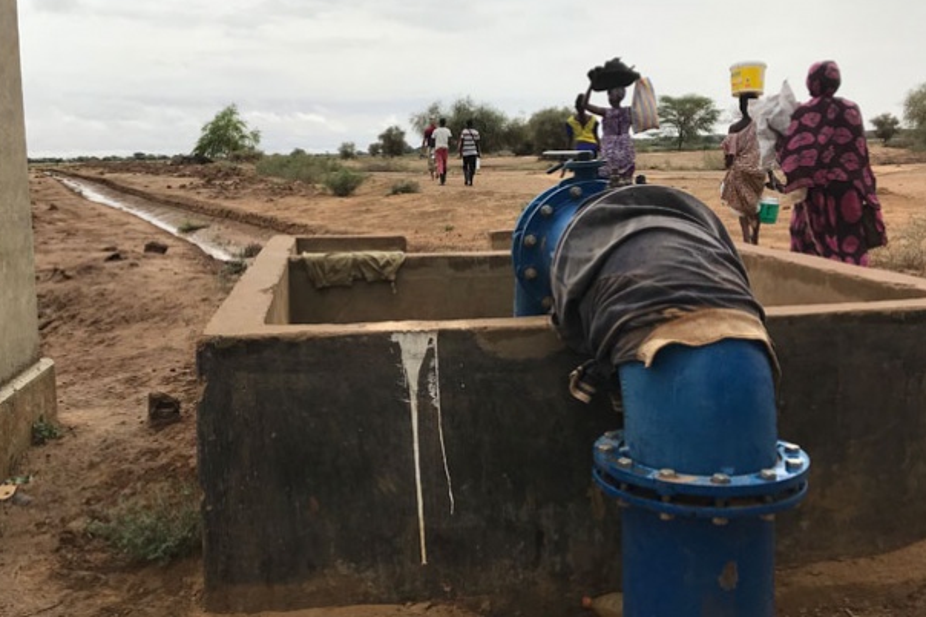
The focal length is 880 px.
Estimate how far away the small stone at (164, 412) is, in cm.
552.0
